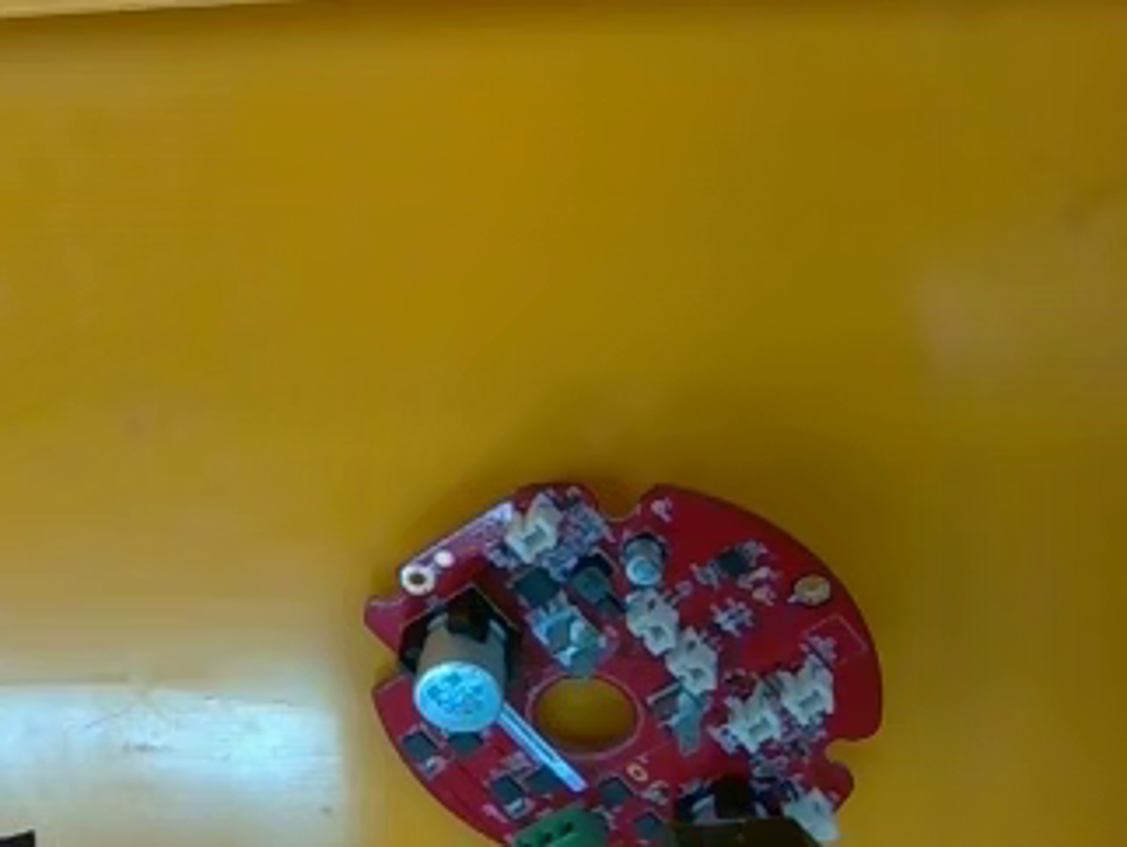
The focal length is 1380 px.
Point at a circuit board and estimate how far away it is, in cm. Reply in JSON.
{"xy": [628, 684], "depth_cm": 25.1}
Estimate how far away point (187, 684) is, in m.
0.27
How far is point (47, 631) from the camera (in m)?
0.27
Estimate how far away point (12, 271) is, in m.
0.24
